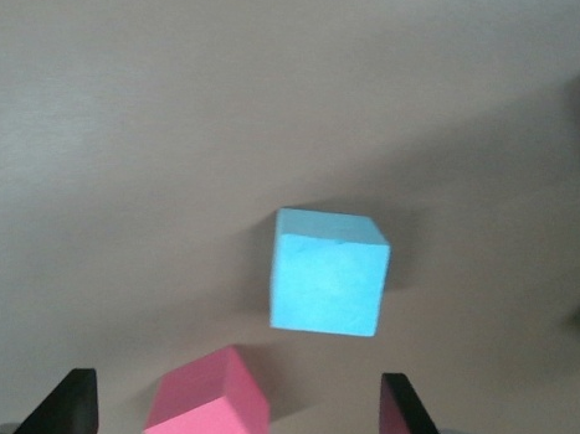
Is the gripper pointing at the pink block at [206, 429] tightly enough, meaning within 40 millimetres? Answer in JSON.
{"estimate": false}

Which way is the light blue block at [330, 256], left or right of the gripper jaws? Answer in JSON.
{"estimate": "right"}

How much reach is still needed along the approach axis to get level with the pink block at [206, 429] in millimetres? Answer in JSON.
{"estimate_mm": 134}

